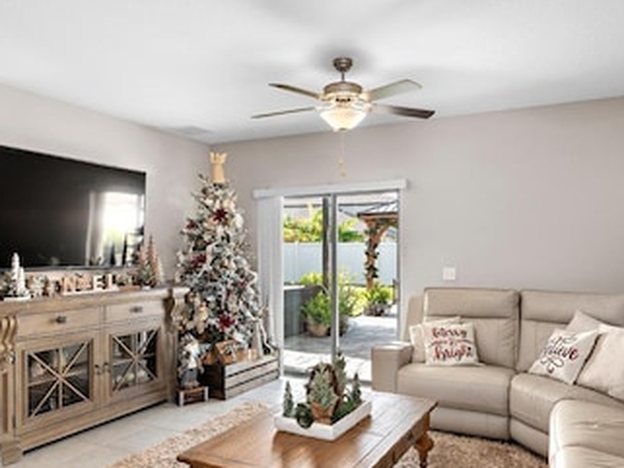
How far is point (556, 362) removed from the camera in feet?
11.0

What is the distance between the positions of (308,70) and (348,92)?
2.01ft

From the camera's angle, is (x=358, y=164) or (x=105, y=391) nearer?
(x=105, y=391)

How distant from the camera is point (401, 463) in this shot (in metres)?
3.02

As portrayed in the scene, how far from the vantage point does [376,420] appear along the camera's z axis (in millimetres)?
2640

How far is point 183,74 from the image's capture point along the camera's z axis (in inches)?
141

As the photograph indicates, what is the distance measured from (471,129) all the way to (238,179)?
2.61 meters

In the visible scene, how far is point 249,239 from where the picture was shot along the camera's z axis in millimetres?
5696

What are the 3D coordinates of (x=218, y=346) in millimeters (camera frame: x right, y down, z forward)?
(-846, 1046, 4668)

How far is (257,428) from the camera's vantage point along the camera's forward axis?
8.39ft

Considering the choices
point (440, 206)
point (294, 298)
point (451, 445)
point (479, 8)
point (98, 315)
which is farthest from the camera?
point (294, 298)

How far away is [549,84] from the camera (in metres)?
3.72

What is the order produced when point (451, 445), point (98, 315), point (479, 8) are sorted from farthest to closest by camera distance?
point (98, 315) → point (451, 445) → point (479, 8)

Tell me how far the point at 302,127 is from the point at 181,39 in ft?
7.35

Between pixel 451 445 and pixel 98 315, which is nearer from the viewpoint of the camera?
pixel 451 445

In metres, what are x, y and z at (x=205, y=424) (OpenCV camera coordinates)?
(-0.82, 1.49, 3.92)

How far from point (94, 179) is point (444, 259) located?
3.17 m

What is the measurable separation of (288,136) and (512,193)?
7.88 feet

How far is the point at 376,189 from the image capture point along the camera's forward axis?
5027 millimetres

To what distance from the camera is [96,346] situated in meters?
3.91

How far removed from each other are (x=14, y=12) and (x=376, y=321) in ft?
13.4

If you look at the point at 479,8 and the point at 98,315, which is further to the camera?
the point at 98,315

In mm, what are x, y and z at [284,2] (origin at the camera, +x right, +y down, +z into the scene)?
(-124, -1121, 2509)
